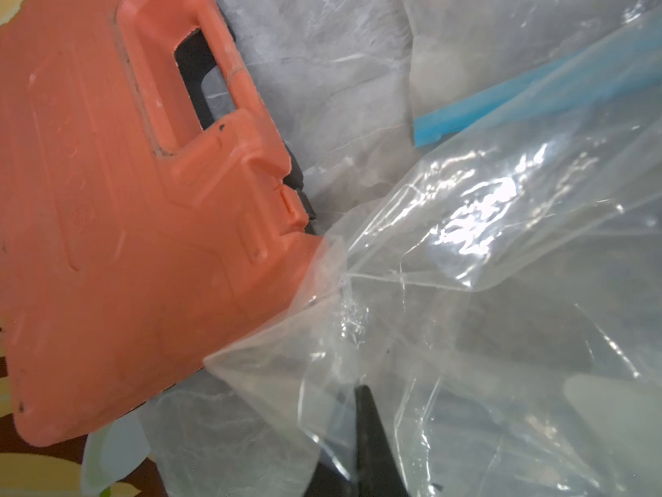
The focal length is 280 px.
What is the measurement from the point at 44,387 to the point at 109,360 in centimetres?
4.5

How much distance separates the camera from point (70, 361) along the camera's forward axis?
0.503ft

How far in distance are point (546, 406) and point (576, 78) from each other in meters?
0.149

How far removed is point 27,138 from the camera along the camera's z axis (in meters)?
0.188

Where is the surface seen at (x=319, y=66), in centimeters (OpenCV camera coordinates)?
(-0.7, -11.4, 18.6)

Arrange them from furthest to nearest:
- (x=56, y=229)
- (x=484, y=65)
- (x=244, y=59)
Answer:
(x=244, y=59) → (x=56, y=229) → (x=484, y=65)

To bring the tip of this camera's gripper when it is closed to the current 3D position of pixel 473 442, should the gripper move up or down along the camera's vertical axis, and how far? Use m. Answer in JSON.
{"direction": "down", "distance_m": 0.040}

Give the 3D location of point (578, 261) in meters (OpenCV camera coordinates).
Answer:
(0.118, 0.006, 0.123)

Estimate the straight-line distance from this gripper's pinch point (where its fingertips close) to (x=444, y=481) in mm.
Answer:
86

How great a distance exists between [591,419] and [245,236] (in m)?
0.172

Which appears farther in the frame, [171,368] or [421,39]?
[421,39]

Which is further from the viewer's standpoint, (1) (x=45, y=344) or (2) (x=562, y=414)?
(1) (x=45, y=344)

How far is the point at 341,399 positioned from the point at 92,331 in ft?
0.457

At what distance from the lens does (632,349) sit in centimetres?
11.3

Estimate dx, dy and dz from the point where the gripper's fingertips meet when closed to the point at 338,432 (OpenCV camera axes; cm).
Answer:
(-0.6, -0.5, -2.3)

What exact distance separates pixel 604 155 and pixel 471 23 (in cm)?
9.9

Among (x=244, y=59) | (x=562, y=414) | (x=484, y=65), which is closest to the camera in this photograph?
(x=562, y=414)

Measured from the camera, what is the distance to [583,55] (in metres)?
0.127

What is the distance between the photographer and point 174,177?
0.140 metres

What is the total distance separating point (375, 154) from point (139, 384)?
0.545ft

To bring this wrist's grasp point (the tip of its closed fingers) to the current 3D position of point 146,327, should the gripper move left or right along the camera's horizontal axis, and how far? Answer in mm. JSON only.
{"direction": "left", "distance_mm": 94}

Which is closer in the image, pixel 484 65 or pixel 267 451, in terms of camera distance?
pixel 484 65

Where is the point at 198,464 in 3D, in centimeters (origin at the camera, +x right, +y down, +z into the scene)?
(-8.4, 12.9, 18.7)

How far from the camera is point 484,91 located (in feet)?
0.454

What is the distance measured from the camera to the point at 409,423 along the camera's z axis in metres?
0.143

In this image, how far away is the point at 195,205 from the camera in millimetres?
135

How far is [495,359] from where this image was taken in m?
0.132
